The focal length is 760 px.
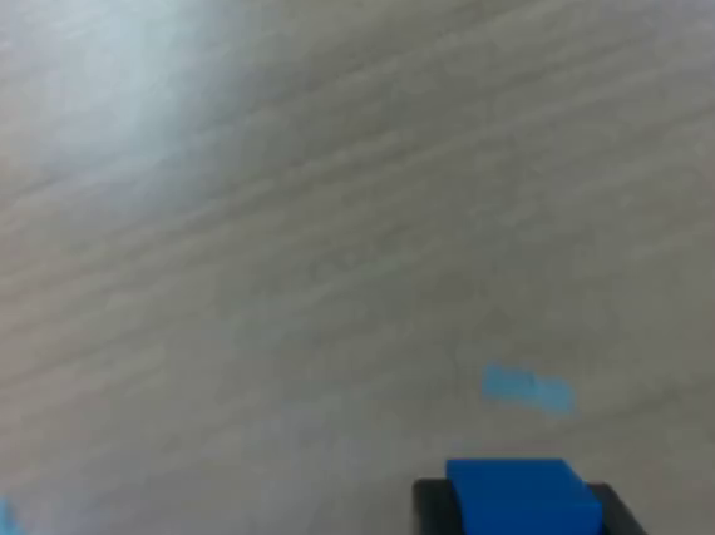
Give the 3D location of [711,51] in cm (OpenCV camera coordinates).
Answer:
(8.6, -5.2, 18.7)

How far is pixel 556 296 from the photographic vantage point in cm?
19.8

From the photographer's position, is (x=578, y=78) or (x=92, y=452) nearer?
(x=578, y=78)

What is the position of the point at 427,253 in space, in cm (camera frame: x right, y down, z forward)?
(1.8, -0.4, 19.8)

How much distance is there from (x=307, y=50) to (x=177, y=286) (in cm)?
6.9

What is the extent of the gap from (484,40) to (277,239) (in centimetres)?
7.2

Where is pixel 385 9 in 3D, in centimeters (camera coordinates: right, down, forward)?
(0.7, -6.3, 18.9)

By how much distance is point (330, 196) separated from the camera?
19.6 centimetres

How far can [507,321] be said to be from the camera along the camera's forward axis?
20.0 centimetres

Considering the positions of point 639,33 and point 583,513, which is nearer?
point 583,513

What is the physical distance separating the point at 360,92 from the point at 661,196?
0.262ft

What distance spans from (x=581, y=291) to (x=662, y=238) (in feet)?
0.08

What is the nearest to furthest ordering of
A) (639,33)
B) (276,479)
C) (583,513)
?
(583,513), (639,33), (276,479)

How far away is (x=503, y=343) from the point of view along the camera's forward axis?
0.20 m

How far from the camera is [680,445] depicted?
20.3cm

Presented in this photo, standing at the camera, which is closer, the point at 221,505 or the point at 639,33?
the point at 639,33

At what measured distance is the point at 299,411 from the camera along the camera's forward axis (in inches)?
8.10

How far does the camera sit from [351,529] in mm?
210

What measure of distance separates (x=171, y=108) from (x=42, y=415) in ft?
0.29

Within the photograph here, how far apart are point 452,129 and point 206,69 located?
0.06m

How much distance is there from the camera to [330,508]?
210mm

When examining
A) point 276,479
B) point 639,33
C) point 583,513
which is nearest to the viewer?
point 583,513

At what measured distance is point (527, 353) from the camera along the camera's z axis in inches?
7.90
